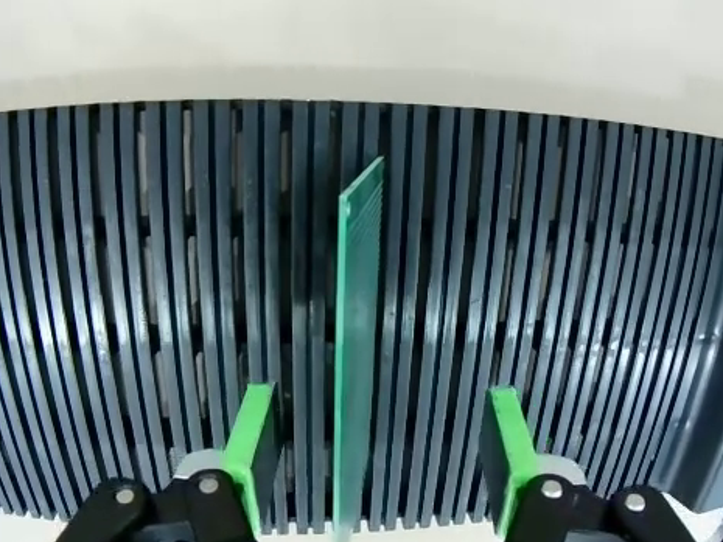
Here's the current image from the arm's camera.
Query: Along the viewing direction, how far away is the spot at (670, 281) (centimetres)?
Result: About 20.5 centimetres.
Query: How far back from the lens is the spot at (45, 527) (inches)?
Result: 9.2 inches from the camera.
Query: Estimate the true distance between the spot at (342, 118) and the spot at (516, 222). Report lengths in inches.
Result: About 2.8 inches, straight-line.
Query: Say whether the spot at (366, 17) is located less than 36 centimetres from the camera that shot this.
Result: Yes.
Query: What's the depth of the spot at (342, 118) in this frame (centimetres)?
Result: It's 17.2 centimetres away.
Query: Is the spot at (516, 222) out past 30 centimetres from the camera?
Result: No.
